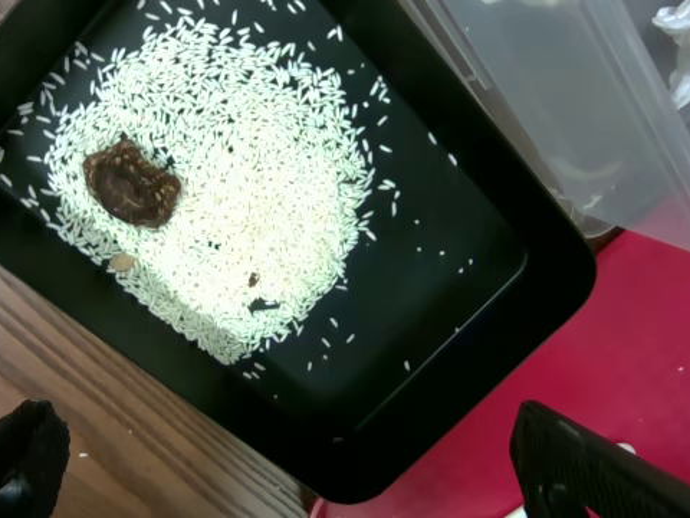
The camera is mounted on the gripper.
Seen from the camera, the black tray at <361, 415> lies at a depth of 282 mm.
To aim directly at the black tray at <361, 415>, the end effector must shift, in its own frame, down.
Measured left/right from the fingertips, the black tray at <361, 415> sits 43 mm to the right.
